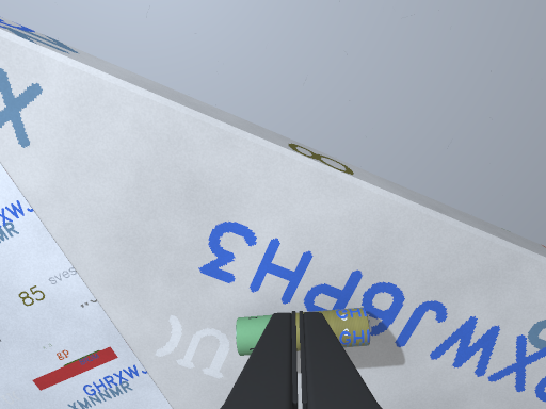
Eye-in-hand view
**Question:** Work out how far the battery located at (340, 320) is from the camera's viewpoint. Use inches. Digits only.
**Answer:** 6.2

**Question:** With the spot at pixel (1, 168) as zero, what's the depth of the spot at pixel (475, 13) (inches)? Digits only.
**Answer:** 22.4

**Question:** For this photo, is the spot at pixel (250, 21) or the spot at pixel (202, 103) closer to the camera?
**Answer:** spot at pixel (202, 103)

